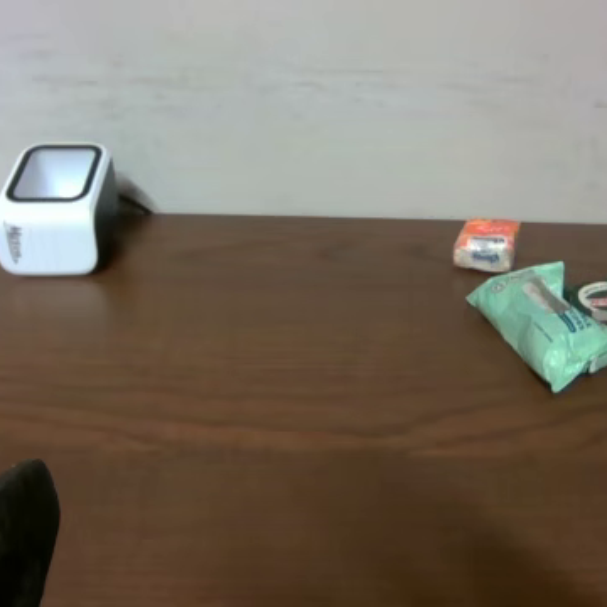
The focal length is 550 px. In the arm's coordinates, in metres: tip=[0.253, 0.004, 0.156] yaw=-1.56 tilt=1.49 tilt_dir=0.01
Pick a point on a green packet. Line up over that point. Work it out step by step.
Green packet: pixel (567, 346)
Where the gripper would land: below the image
Gap right in the image ≈ 0.164 m
Gap up in the image ≈ 0.237 m
Image right, in the arm's axes = (cos(yaw), sin(yaw)) = (cos(-1.56), sin(-1.56)) = (0.011, -1.000)
Image up, in the arm's axes = (-sin(yaw), cos(yaw)) = (1.000, 0.011)
Move = gap right × image right + gap up × image up = 0.164 × (0.011, -1.000) + 0.237 × (1.000, 0.011) = (0.239, -0.161) m
Target = tip + move = (0.253, 0.004) + (0.239, -0.161) = (0.492, -0.157) m
Distance to move = √(0.239² + (-0.161)²) = 0.288 m
Lined up to begin with (within 0.02 m)? 0.288 ≥ 0.02, so no
